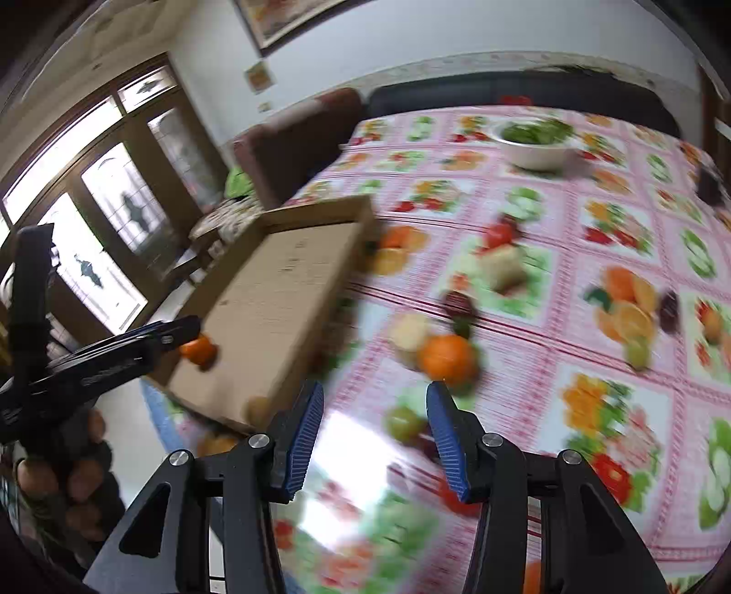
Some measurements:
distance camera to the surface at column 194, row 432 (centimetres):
20.9
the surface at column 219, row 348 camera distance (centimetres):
27.2
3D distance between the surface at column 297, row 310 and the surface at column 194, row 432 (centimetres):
16.0
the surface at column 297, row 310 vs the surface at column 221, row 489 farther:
surface at column 297, row 310
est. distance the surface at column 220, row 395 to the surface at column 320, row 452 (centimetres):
11.9
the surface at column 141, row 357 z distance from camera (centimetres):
10.4
